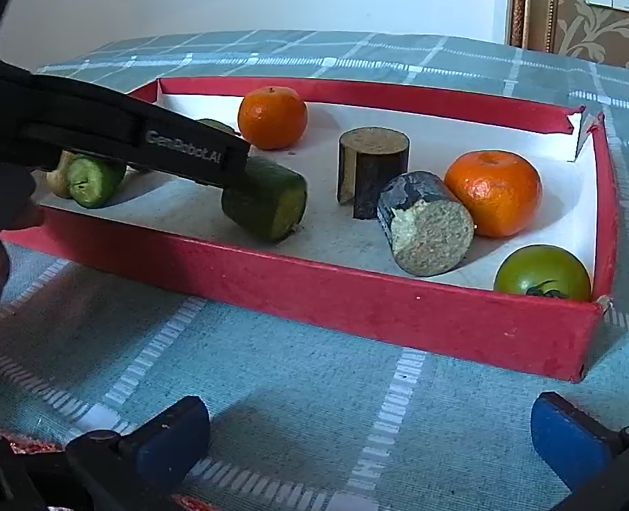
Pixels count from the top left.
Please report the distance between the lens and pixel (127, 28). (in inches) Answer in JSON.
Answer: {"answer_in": 35.5}
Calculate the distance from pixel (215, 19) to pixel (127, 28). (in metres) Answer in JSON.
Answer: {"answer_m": 0.186}
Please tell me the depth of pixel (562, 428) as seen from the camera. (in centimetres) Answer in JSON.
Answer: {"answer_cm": 10.9}
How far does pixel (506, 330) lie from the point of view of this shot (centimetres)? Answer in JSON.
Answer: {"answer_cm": 15.2}
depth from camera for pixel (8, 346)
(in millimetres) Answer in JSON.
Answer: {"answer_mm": 190}
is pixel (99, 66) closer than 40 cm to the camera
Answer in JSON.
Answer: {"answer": false}
